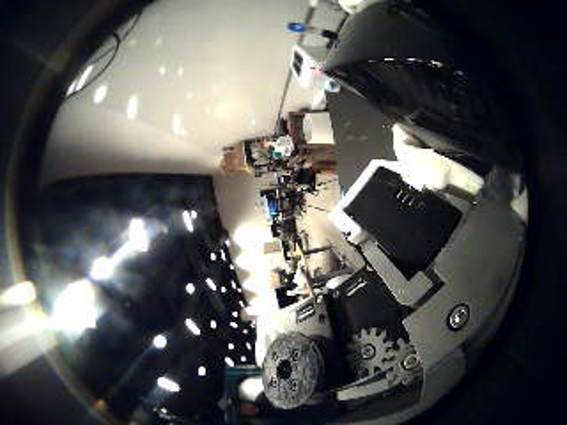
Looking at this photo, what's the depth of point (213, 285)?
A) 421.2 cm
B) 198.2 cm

A

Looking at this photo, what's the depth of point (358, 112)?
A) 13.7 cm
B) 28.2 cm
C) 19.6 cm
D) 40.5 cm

D

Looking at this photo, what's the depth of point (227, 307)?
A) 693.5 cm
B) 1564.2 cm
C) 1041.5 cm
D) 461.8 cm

D

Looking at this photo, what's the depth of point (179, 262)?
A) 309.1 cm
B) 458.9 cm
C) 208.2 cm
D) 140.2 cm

A

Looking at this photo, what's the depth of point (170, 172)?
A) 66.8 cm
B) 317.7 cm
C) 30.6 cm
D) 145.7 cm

B

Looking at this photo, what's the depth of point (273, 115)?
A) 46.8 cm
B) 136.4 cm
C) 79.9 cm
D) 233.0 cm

B

